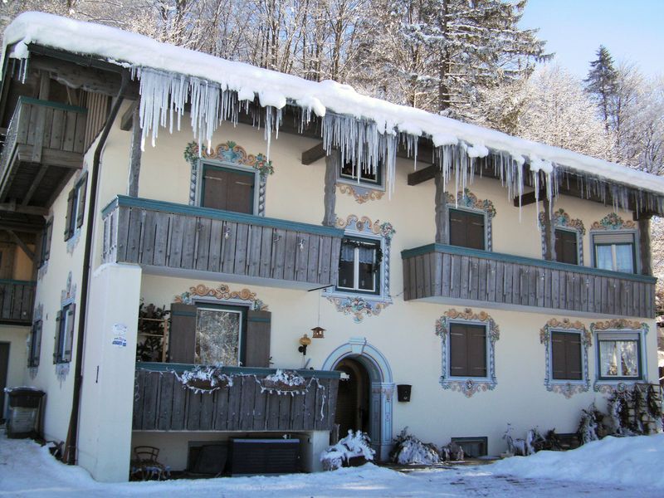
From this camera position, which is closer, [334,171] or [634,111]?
[334,171]

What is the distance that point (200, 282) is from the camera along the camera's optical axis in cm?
1291

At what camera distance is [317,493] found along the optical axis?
9.98 m

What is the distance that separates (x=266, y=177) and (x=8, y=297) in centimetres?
787

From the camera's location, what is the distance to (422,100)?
89.6 feet

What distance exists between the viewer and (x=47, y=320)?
51.5 feet

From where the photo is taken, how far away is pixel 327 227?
1312cm

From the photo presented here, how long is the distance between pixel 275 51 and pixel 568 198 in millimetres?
13823

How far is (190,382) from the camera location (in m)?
11.5

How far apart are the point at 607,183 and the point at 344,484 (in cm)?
937

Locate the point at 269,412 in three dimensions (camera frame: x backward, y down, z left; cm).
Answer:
(-1223, 266, 102)

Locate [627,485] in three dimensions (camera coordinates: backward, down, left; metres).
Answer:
(-10.84, 3.41, -4.26)

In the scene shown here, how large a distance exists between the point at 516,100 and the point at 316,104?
1563cm

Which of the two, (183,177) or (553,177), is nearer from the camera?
(183,177)

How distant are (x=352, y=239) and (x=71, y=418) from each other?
603cm

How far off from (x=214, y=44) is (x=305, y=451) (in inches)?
761

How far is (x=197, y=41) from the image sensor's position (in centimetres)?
2680

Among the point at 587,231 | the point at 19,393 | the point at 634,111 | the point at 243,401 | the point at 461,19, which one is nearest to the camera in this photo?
the point at 243,401

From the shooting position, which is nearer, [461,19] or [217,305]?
[217,305]

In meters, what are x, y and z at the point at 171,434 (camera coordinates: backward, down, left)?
(-12.18, 3.01, 2.61)

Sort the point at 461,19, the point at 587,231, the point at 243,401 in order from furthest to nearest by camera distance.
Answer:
1. the point at 461,19
2. the point at 587,231
3. the point at 243,401

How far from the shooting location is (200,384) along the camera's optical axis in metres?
11.6

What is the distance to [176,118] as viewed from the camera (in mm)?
13156
